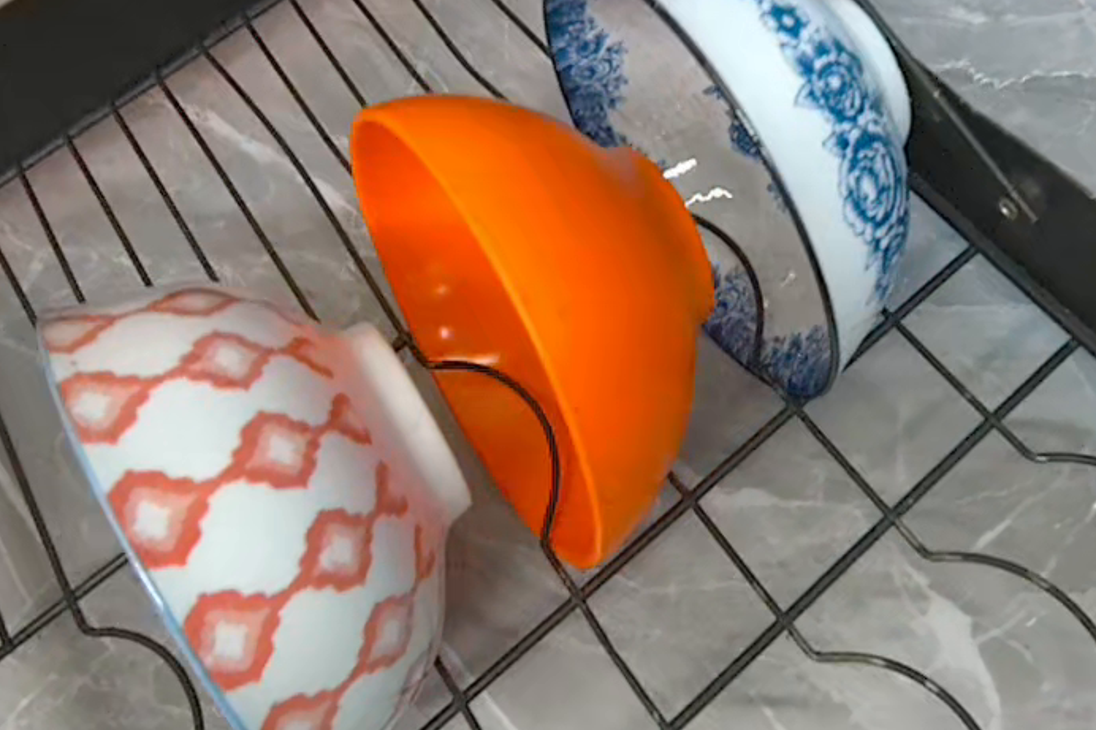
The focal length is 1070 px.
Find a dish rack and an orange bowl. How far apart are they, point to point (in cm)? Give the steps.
Dish rack: pixel (1063, 593), depth ≈ 26.5 cm
Orange bowl: pixel (547, 263), depth ≈ 21.0 cm
Difference in the image plane ≈ 14.4 cm
Depth difference = 26.5 - 21.0 = 5.5 cm
Distance = sqrt(difference in the image plane^2 + depth difference^2) = sqrt(14.4^2 + 5.5^2) = 15.4 cm
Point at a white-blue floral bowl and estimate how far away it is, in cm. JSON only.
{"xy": [715, 65], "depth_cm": 21.5}
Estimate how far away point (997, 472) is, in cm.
28.5
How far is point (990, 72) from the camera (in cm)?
35.3
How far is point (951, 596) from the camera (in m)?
0.27
